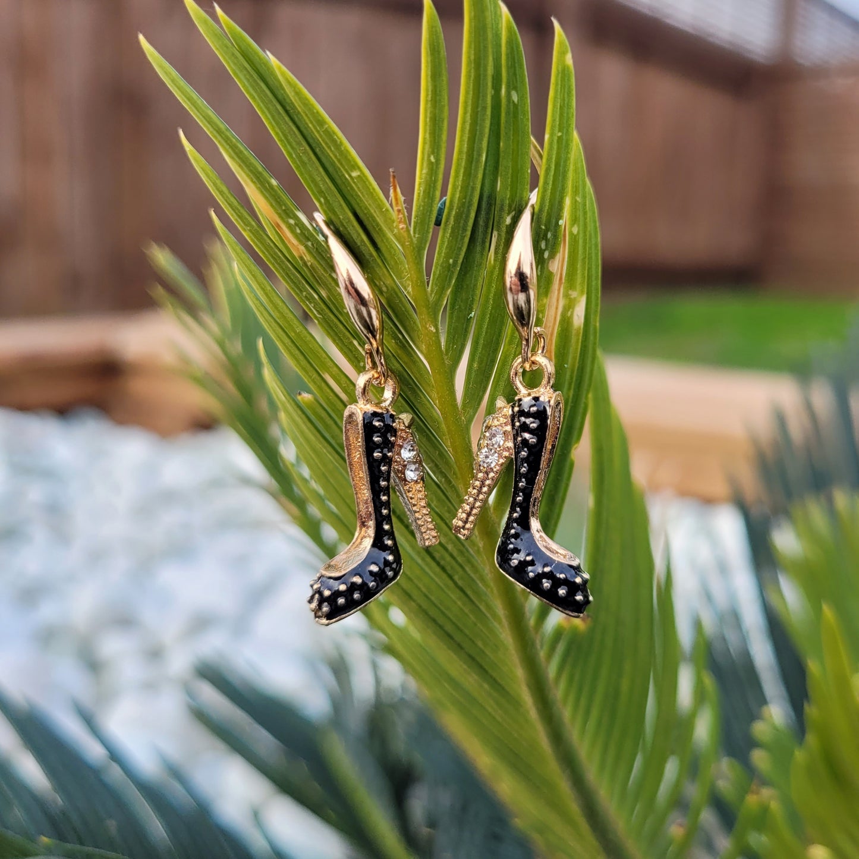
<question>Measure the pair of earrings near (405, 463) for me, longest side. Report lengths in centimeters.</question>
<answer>about 4.2 centimeters</answer>
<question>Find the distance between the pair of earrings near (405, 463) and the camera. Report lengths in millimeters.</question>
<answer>about 123 millimeters</answer>
